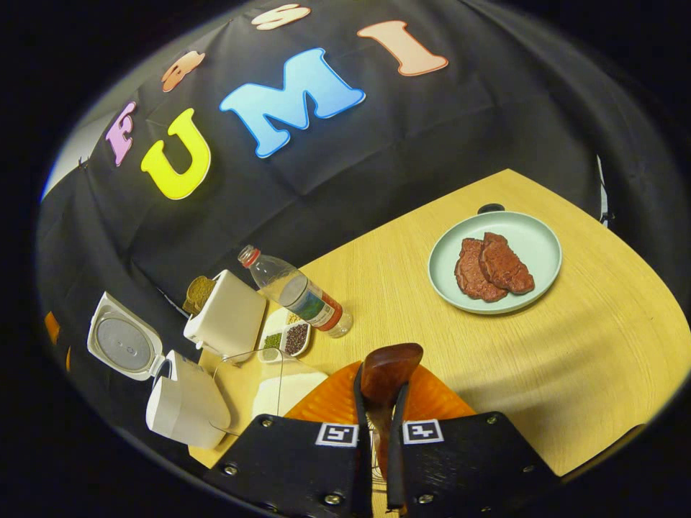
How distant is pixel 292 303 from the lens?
332 millimetres

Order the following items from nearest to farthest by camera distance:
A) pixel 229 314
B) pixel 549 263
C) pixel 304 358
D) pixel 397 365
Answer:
pixel 397 365 < pixel 549 263 < pixel 304 358 < pixel 229 314

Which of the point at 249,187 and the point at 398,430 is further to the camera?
the point at 249,187

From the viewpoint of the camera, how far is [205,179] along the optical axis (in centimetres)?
63.4

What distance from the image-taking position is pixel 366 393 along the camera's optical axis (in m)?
0.098

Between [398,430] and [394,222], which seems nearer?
[398,430]

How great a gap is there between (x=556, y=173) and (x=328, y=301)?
76.6 centimetres

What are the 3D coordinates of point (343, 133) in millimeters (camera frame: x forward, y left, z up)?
(540, 17, 379)

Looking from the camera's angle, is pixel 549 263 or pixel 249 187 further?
pixel 249 187

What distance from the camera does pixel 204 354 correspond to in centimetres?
70.1

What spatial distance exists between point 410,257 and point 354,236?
30.9cm

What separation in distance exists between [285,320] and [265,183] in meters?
0.446

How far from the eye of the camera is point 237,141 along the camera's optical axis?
0.570m

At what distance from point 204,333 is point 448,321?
49.8cm

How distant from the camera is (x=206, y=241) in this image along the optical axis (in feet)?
2.502

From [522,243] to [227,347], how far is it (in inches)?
25.26

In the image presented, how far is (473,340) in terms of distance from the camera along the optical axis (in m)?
0.238

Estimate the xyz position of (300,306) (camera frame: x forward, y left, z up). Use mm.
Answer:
(337, 68, -80)

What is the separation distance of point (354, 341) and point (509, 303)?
0.813 feet

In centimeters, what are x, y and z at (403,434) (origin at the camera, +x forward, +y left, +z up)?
(5.9, -1.8, -7.2)

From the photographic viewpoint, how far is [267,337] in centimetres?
51.4

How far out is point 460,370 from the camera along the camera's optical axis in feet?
0.723

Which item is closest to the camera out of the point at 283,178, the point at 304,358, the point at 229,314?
the point at 304,358
